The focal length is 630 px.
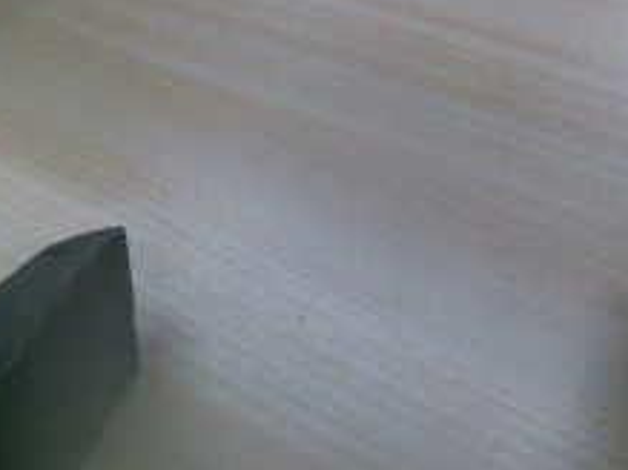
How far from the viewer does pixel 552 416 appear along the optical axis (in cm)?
9.7

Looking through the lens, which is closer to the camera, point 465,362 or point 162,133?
point 465,362

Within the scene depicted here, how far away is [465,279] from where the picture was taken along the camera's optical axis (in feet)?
0.358

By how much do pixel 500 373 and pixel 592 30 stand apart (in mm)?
83

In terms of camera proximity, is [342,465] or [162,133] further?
[162,133]

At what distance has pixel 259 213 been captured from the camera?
117mm

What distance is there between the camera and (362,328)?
10.5 cm

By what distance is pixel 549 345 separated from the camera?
0.103 m

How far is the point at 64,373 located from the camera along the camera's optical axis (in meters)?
0.070

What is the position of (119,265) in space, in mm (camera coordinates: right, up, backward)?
(-26, -4, -85)

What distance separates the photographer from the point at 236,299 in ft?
0.355

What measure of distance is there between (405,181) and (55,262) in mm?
66

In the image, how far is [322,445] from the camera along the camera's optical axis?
9.6 centimetres

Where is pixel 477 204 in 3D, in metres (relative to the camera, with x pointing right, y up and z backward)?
(0.031, 0.006, -0.116)

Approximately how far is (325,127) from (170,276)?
4.3 cm

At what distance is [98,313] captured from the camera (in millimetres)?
78

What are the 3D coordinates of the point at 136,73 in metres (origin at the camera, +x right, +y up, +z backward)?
(-0.038, 0.035, -0.134)

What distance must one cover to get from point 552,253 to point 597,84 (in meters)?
0.043

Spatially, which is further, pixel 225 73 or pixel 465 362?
pixel 225 73

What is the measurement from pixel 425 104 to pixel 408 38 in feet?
0.061

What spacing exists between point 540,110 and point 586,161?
1.5 cm
